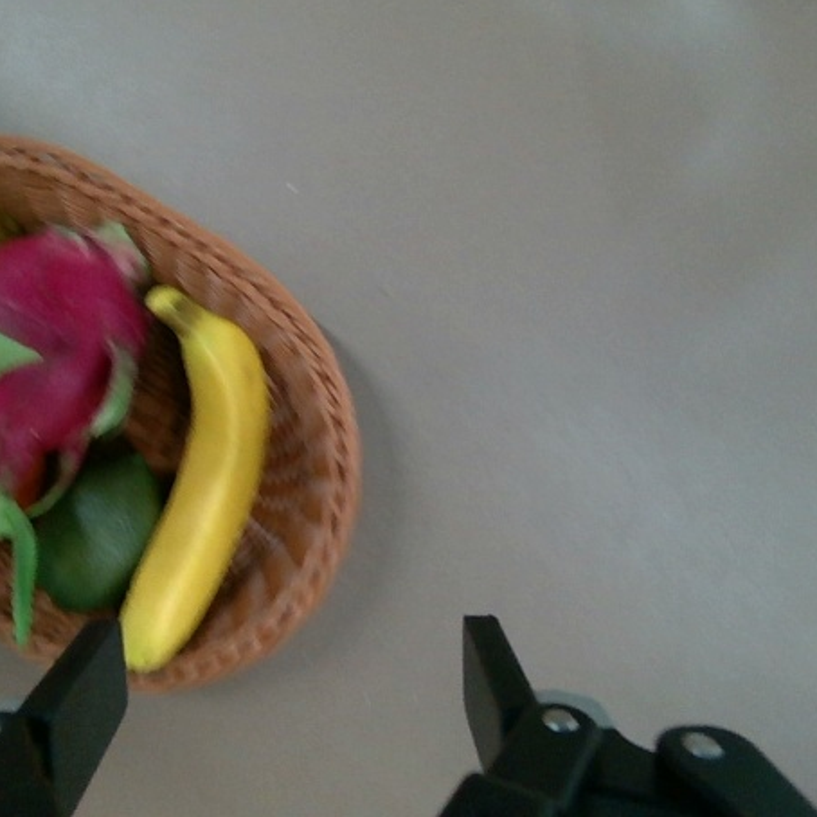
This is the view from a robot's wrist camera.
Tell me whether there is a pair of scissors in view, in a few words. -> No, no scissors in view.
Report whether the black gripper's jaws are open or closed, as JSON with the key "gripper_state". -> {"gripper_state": "open"}
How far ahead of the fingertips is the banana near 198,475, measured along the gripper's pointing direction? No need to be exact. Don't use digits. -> Twenty centimetres
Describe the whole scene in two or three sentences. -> A brown woven basket sits on a plain grey surface, partly cut off by the left edge of the photo. It holds a yellow banana, a pink dragon fruit with green tips and a rounded dark green item, among other things. Black gripper parts show along the bottom edge, and the right side of the surface is bare.
